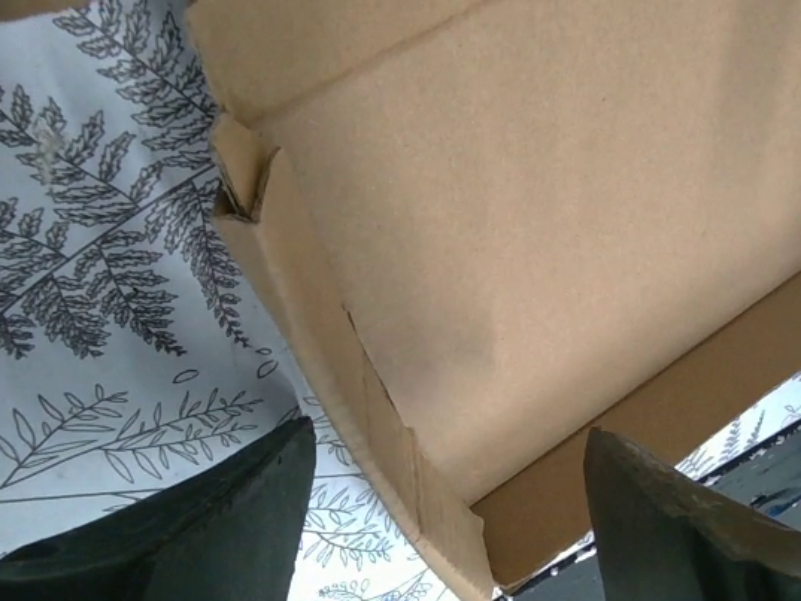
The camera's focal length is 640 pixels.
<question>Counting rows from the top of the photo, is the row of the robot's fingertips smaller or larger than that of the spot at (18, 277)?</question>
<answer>larger</answer>
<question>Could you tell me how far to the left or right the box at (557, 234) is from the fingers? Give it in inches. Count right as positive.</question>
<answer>+1.0</answer>
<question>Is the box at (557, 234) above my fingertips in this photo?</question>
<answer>yes</answer>
